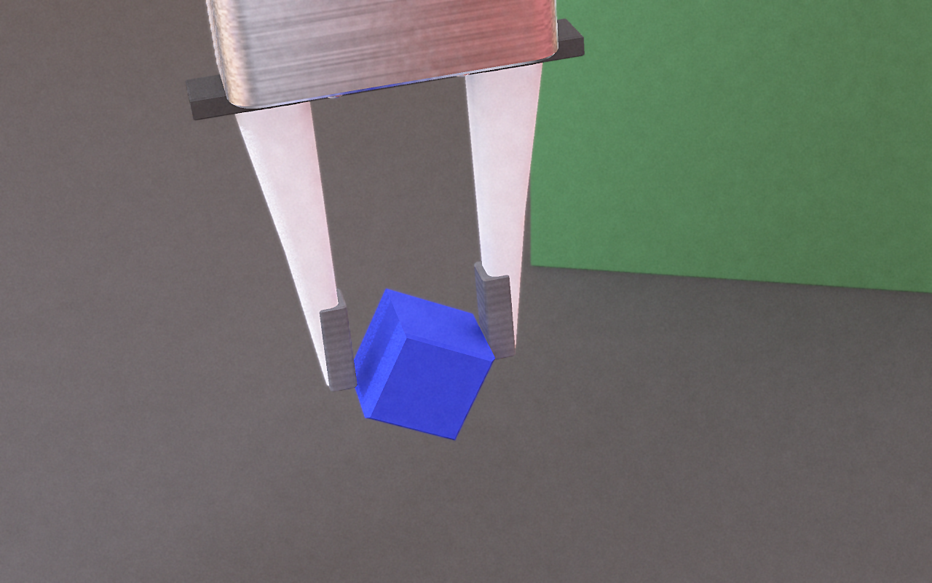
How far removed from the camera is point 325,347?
1.455 ft

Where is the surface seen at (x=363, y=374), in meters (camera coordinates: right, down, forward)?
(-0.031, 0.025, 0.459)

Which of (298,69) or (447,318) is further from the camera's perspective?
(447,318)

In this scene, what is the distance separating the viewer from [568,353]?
1.98 m

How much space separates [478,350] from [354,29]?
0.11m

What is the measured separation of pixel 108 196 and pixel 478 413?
78.6 centimetres

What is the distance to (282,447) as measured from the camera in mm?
1844

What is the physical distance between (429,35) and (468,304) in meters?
1.69

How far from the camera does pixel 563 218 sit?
82.53 inches

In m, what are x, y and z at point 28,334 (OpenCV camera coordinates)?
(-0.588, 0.058, 2.052)

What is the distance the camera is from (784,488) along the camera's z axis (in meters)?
1.76

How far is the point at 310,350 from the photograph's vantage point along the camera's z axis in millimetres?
2006

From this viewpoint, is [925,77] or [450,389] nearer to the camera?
[450,389]

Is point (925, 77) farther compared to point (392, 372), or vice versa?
point (925, 77)

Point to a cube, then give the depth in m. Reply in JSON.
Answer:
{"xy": [421, 365], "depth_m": 0.443}

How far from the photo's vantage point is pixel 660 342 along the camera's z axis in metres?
2.00

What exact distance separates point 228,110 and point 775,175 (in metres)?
1.68

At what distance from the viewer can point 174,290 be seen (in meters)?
2.13
